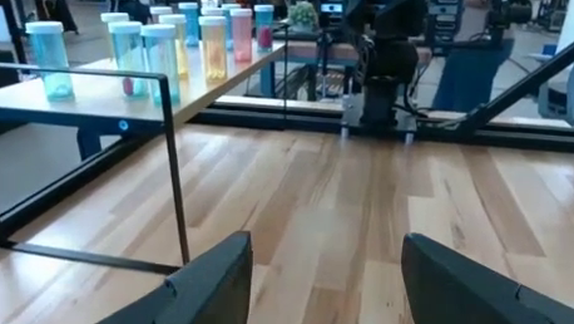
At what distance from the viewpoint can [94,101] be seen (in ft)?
1.141

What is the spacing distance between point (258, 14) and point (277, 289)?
38.8cm

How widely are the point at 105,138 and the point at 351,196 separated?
0.388 meters

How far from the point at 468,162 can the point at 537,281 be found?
26.1cm

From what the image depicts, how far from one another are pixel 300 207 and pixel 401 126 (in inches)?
10.89

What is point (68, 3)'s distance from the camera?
193.58 inches

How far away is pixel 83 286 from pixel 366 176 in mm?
354

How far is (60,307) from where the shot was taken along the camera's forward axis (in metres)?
0.322

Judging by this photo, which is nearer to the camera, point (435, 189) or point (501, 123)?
point (435, 189)

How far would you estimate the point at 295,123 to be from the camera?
27.79 inches

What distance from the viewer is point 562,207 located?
464 millimetres

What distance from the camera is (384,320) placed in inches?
12.11

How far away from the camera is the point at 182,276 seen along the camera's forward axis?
76 mm

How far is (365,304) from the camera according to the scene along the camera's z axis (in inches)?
12.74

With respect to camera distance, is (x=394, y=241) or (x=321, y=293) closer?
(x=321, y=293)

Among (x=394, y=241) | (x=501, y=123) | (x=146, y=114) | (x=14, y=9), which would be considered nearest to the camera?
(x=146, y=114)

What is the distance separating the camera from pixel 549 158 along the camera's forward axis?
596 millimetres

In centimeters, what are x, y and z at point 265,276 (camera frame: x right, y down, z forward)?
(-1.9, 10.2, 35.5)

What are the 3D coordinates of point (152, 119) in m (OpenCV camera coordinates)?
(-0.099, -0.031, 0.303)

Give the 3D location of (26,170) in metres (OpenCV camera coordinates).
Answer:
(-1.583, 0.052, 2.499)

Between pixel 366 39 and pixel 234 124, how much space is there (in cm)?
26.6

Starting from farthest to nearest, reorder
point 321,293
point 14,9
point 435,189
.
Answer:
1. point 14,9
2. point 435,189
3. point 321,293

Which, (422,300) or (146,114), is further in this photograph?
(146,114)
